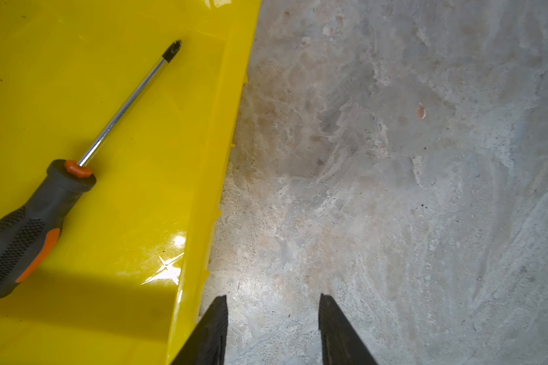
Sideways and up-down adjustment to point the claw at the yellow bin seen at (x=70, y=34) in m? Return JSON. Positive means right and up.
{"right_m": -0.139, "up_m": 0.099}
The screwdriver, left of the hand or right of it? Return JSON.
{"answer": "left"}
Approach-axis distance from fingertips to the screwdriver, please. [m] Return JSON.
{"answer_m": 0.046}
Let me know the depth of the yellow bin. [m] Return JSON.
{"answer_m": 0.146}
